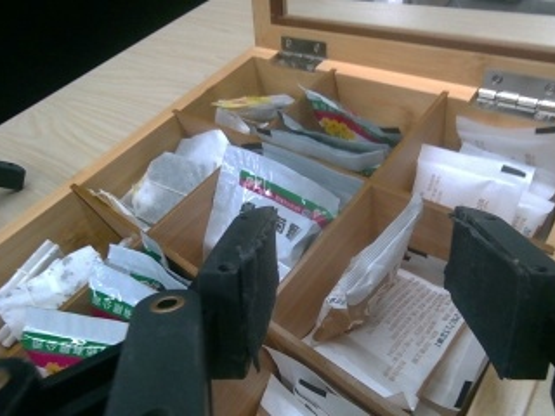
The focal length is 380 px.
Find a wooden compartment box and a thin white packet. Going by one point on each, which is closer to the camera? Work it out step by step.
Wooden compartment box: pixel (404, 75), depth ≈ 20.5 cm
Thin white packet: pixel (460, 179), depth ≈ 17.2 cm
Depths: 17.2 < 20.5
Answer: thin white packet
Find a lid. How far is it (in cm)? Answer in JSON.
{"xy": [444, 44], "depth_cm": 18.9}
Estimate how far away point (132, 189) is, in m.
0.214
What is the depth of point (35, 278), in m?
0.159
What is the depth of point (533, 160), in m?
0.175
